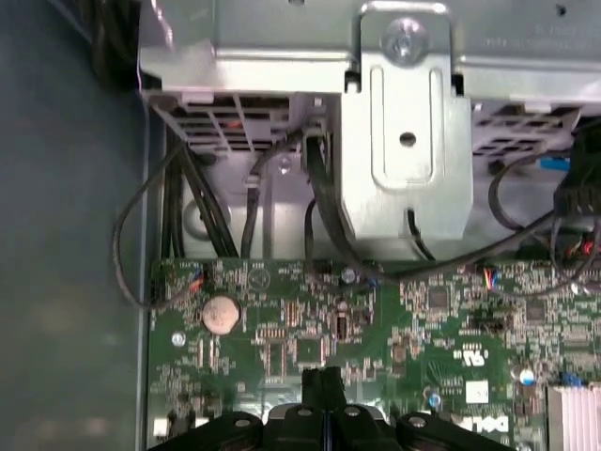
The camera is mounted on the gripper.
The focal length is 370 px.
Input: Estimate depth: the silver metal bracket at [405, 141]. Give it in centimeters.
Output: about 13.5 centimeters
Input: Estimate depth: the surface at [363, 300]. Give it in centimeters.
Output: about 21.2 centimeters
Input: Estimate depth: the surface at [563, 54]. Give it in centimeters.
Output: about 13.8 centimeters
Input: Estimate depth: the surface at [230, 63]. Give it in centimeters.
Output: about 13.5 centimeters
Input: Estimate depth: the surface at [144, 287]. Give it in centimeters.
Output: about 20.0 centimeters
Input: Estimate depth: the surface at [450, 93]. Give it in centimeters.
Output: about 13.5 centimeters
